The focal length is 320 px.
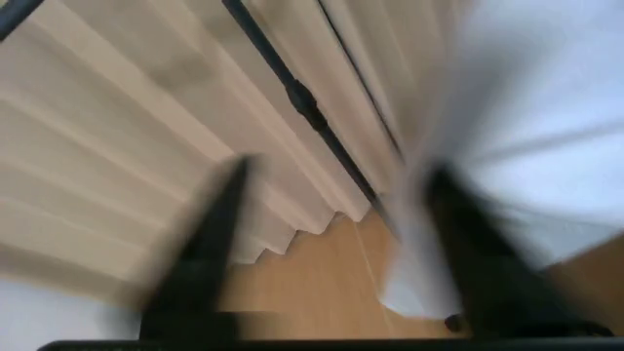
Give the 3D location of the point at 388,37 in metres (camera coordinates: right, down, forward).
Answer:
(0.188, -0.322, 0.744)

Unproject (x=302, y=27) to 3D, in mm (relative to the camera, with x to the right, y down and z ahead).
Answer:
(-12, -301, 650)

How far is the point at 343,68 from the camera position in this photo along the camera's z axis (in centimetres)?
72.8

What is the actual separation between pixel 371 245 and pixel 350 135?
0.511 meters

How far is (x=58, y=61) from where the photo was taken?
61.9cm

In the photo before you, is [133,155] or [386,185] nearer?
[133,155]

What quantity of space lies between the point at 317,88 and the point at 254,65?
158 mm

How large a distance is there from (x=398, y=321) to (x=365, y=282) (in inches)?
6.84

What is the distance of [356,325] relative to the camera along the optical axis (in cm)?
110.8

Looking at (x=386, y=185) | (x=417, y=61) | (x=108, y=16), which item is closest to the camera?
(x=108, y=16)

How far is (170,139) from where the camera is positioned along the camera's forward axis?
80.2cm

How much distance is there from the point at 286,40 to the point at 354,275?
873 mm

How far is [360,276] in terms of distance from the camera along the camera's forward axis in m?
1.181

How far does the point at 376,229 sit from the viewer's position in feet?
4.055

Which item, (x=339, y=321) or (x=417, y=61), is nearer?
(x=417, y=61)

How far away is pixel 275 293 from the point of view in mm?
1328

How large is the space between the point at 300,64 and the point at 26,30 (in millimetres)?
510

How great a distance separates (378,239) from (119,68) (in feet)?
3.221

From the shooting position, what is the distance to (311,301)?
1232mm

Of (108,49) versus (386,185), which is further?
(386,185)

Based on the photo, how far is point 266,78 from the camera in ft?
2.436

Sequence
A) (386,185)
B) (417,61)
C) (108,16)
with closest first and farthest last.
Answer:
(108,16)
(417,61)
(386,185)

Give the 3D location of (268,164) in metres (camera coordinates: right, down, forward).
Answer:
(-0.118, -0.031, 0.943)
